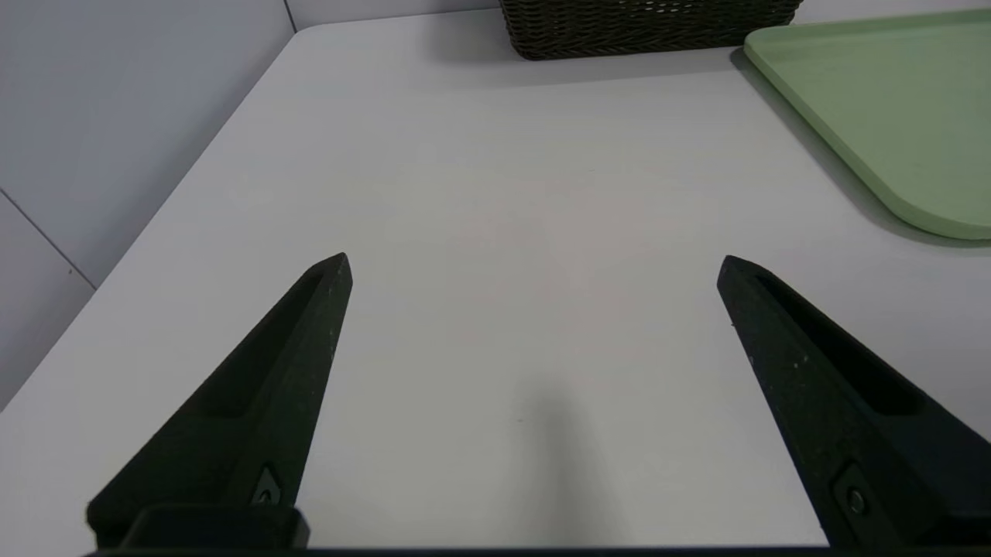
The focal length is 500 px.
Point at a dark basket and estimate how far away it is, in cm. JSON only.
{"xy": [559, 28], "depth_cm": 41.9}
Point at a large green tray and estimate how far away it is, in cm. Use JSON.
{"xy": [882, 80], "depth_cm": 35.9}
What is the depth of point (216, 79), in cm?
42.9
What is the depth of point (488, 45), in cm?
48.2
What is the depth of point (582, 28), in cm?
41.9
